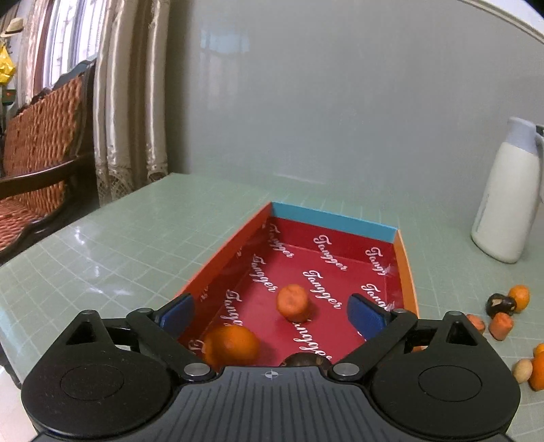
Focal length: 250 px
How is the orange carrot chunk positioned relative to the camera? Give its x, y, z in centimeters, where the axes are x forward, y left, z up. [21.6, -1.9, -5.9]
